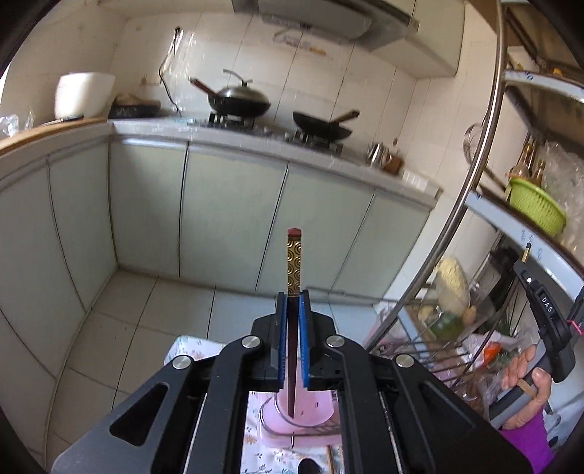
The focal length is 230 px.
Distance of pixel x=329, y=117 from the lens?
1.218 metres

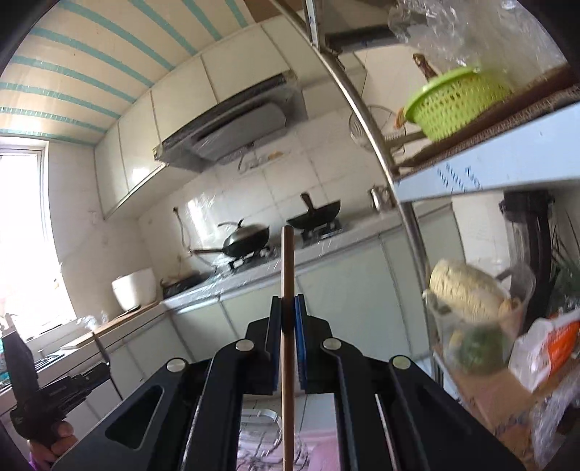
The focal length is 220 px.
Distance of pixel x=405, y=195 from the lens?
0.353 metres

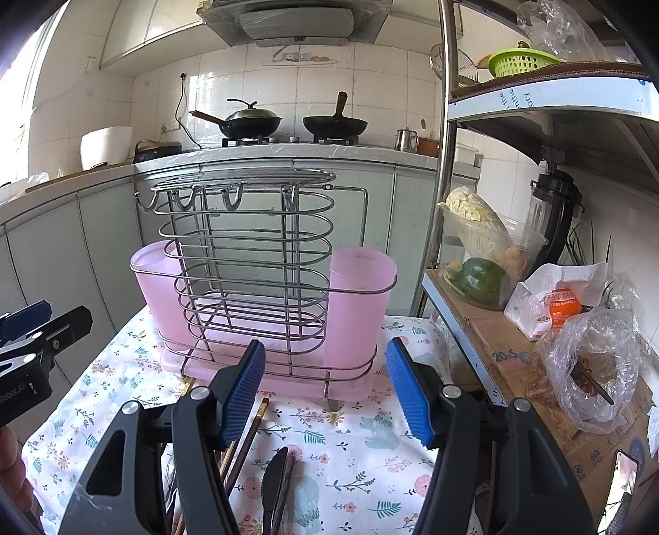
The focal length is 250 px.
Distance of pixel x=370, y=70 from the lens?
1.100 metres

